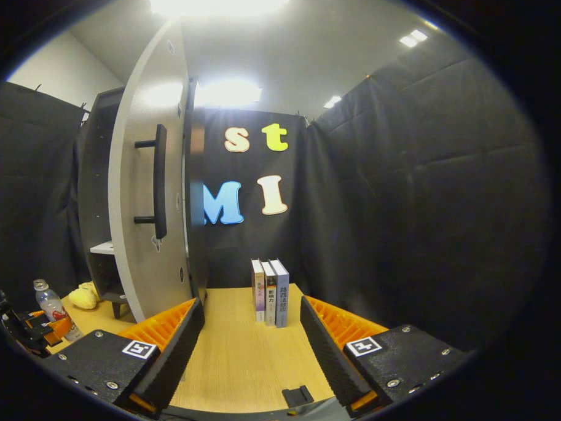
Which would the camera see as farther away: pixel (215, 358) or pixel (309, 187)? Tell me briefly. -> Pixel (309, 187) is more distant.
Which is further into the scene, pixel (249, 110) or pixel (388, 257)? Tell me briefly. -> It's pixel (249, 110).
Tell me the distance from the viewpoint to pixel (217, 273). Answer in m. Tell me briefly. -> Depth: 1.10m.
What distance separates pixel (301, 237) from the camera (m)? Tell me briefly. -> It's roughly 1.28m from the lens.
